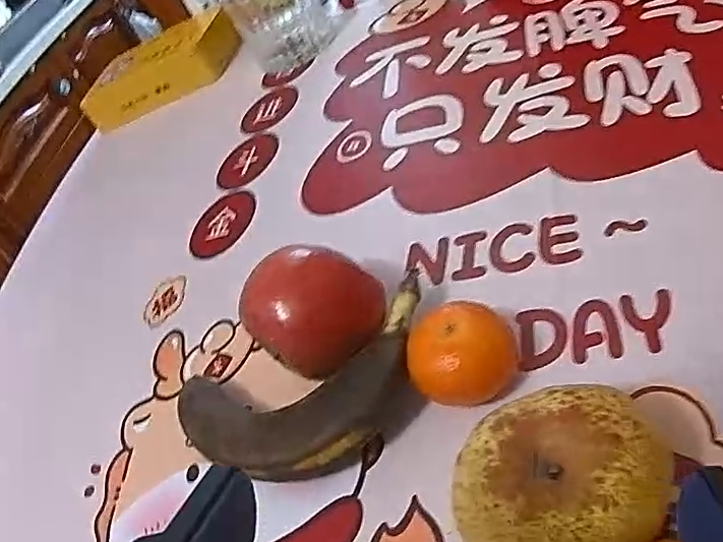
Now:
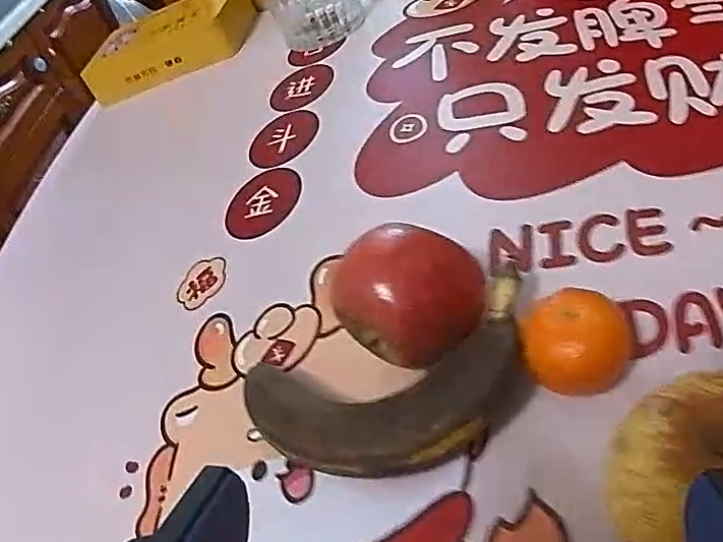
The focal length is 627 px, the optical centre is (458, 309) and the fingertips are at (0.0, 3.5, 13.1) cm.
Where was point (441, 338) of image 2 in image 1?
[334, 352]
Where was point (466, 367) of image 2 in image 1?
[347, 380]
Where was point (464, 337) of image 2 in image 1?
[357, 350]
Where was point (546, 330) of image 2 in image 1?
[429, 344]
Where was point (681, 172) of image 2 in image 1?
[605, 175]
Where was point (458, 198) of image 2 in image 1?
[387, 214]
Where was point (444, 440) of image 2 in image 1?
[327, 449]
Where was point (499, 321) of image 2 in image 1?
[391, 335]
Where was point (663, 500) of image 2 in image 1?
[487, 517]
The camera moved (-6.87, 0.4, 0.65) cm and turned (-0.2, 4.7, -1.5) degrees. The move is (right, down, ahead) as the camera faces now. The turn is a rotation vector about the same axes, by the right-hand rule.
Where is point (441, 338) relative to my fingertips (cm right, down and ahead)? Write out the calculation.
Match in image 1: (334, 352)
Lens distortion: small
Without the rotation = (334, 352) rotated by (0.2, -4.7, 1.5) degrees = (279, 347)
Disparity in x = 279 - 441 = -162 px
Pixels from centre = 279 - 458 = -179 px
Depth = (focal length * move right - pixels from centre * move ahead) / disparity = (627 * (-6.87) - (-179) * 0.65) / (-162) = (-4307.49 - (-116.35)) / (-162) = -4191.14 / (-162) = 25.9 cm
Right of the camera = (x - centre x) * depth / focal length = (441 - 458) * 25.9 / 627 = -0.7 cm
Down from the camera = (y - centre y) * depth / focal length = (338 - 309) * 25.9 / 627 = 1.2 cm
Offset = (right, down, depth) - fingertips = (-0.7, 1.2, 25.9) - (0.0, 3.5, 13.1) = (-0.7, -2.3, 12.8) cm
If I closed now, would that point be between the fingertips? no
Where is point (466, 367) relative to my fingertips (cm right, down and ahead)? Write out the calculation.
Match in image 1: (347, 380)
Lens distortion: small
Without the rotation = (347, 380) rotated by (0.2, -4.7, 1.5) degrees = (291, 375)
Disparity in x = 291 - 466 = -175 px
Pixels from centre = 291 - 458 = -167 px
Depth = (focal length * move right - pixels from centre * move ahead) / disparity = (627 * (-6.87) - (-167) * 0.65) / (-175) = (-4307.49 - (-108.55)) / (-175) = -4198.94 / (-175) = 24.0 cm
Right of the camera = (x - centre x) * depth / focal length = (466 - 458) * 24.0 / 627 = 0.3 cm
Down from the camera = (y - centre y) * depth / focal length = (367 - 309) * 24.0 / 627 = 2.2 cm
Offset = (right, down, depth) - fingertips = (0.3, 2.2, 24.0) - (0.0, 3.5, 13.1) = (0.3, -1.3, 10.9) cm
If I closed now, would that point be between the fingertips? no
